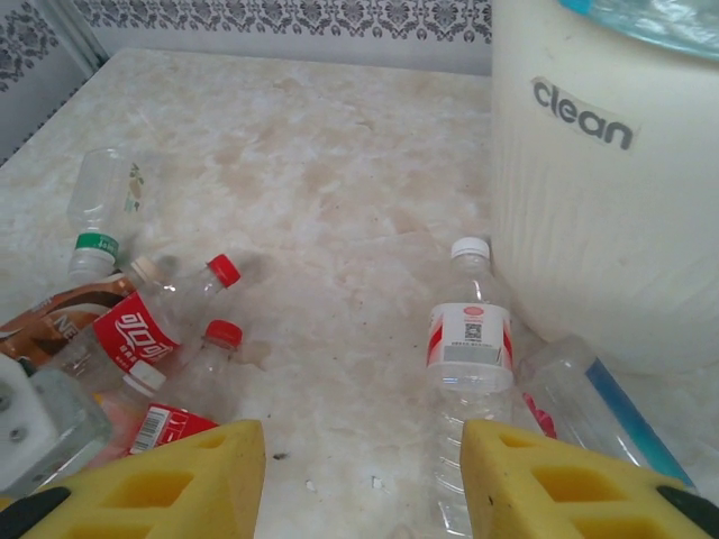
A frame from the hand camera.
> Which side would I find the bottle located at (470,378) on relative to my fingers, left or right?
Right
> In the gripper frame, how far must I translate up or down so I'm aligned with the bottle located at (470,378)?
124 mm down
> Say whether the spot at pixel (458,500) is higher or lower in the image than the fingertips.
Lower
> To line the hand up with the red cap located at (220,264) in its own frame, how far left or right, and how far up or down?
128 mm to the left; 98 mm down
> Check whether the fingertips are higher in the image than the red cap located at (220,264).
No
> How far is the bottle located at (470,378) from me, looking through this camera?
Approximately 303 mm
